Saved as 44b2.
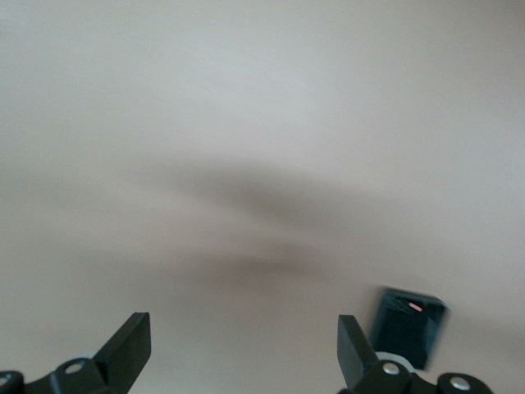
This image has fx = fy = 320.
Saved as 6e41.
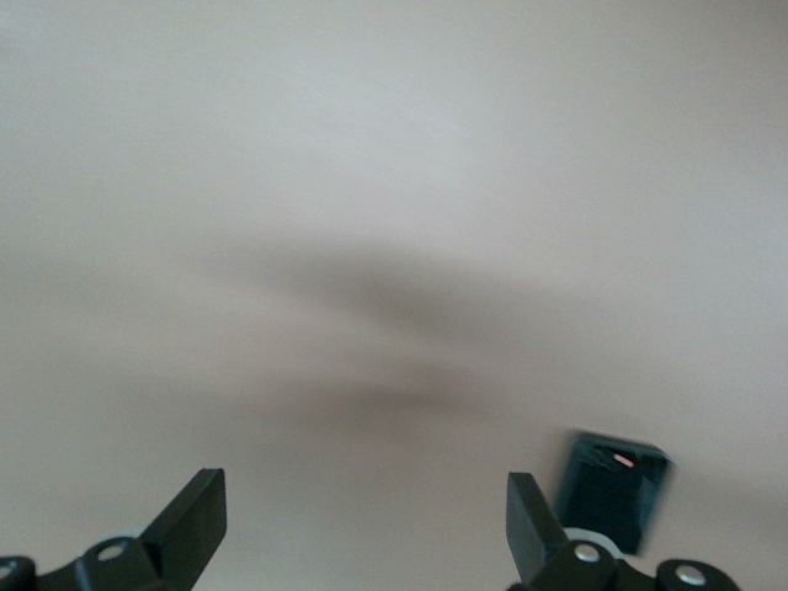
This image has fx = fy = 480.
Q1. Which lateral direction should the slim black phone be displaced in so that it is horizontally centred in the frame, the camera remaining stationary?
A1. left

